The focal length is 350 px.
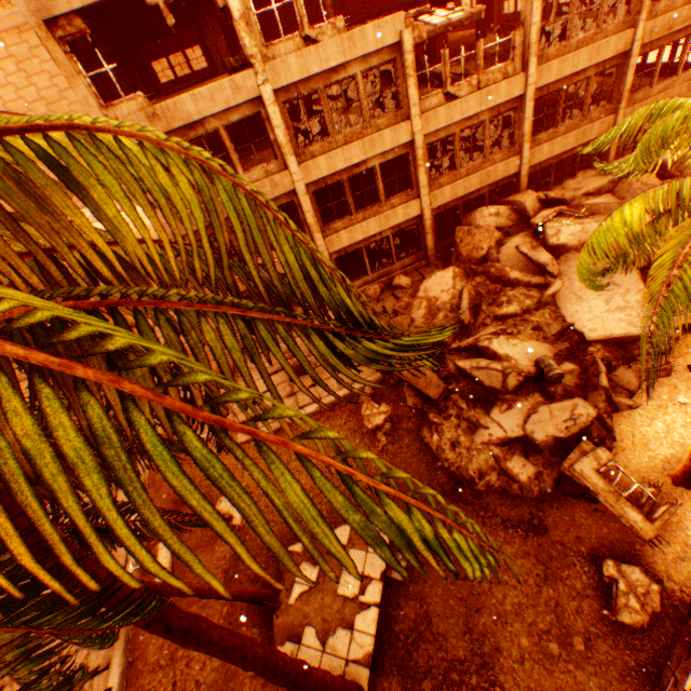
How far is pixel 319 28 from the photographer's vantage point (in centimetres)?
1072

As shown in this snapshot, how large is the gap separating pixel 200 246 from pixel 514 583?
9.88 metres

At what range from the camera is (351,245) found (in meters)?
15.4

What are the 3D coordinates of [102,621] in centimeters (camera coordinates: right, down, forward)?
(-171, 194, 243)

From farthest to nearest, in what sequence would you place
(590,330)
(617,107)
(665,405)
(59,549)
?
(617,107) → (590,330) → (665,405) → (59,549)

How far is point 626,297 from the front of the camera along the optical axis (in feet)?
39.2

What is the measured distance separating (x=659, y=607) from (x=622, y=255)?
23.8 ft

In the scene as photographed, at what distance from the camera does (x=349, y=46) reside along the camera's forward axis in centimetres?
1111

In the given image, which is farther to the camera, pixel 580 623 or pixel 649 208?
pixel 580 623

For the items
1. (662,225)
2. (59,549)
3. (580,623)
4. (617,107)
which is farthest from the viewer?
(617,107)

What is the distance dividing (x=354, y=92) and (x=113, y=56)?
448 inches

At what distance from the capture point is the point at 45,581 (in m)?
1.23

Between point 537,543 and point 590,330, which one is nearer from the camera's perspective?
point 537,543

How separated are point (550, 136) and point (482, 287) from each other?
8.15 m

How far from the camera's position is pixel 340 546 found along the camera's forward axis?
1.42 m

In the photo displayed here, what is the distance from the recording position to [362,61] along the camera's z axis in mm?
11547

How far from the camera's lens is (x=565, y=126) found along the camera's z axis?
15.4 meters

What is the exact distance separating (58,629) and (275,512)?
30.1 feet

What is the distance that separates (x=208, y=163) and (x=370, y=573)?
32.5 feet

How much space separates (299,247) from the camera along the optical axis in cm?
261

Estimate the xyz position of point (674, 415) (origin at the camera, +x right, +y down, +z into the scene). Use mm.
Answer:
(9404, 1992, 9883)

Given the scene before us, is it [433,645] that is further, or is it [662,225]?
[433,645]

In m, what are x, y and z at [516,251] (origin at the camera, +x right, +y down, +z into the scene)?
(7.07, -3.90, 14.27)
